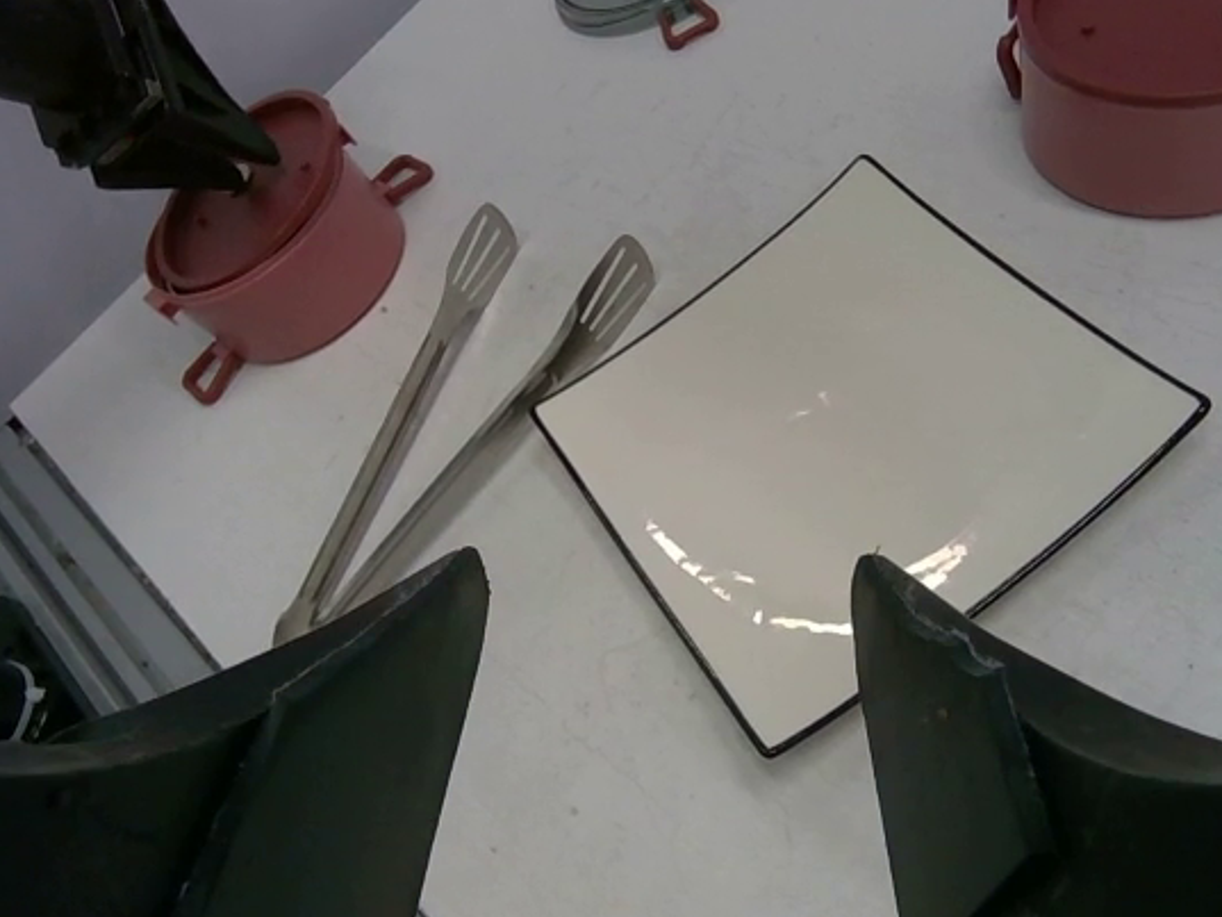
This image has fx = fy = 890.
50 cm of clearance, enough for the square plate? Yes
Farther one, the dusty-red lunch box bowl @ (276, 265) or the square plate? The dusty-red lunch box bowl
